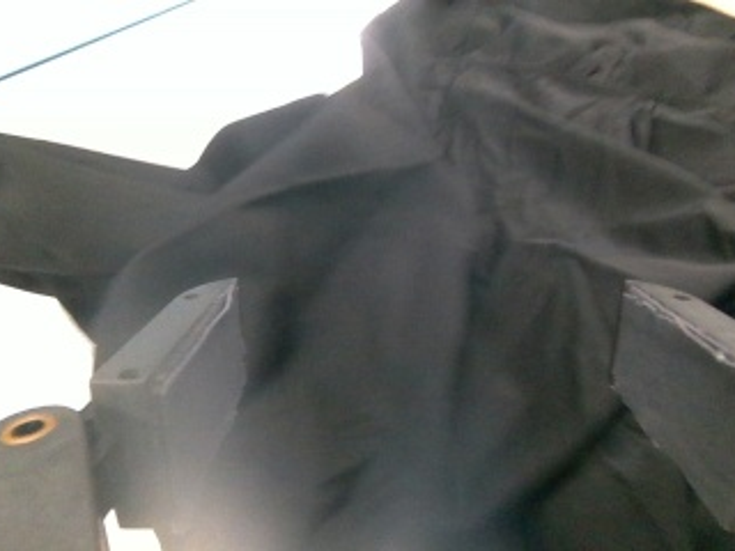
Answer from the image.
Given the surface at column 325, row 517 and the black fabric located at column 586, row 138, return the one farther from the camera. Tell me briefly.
The black fabric located at column 586, row 138.
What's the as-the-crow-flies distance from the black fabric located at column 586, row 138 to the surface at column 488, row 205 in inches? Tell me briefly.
Close to 2.2 inches.
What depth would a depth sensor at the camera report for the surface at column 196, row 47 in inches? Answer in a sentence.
I'd estimate 12.5 inches.
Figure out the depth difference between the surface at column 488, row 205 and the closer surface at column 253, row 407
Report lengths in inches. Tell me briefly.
1.9 inches.
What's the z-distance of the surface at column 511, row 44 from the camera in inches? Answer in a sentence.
I'd estimate 11.4 inches.
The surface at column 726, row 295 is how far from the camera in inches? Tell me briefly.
Close to 6.5 inches.
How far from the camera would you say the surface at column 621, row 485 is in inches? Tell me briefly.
About 4.9 inches.
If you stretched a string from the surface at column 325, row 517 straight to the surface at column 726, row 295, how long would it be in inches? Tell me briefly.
Approximately 5.9 inches.
